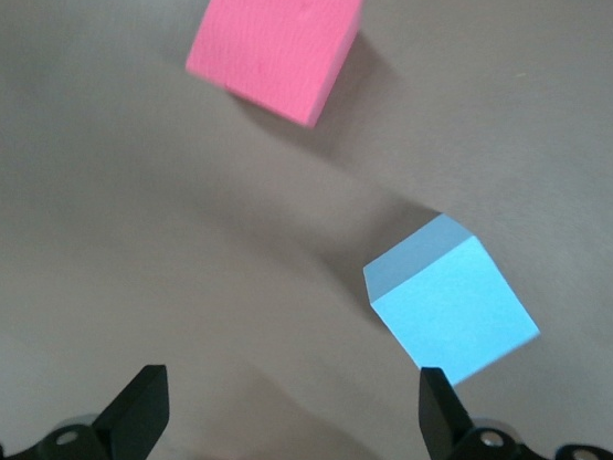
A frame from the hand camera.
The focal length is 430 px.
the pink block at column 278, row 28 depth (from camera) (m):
0.18
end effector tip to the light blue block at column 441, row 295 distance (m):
0.08
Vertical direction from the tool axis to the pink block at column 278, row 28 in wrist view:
up
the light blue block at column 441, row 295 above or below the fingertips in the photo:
above
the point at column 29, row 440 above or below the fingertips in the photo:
below
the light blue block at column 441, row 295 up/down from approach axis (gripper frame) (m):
0.03 up
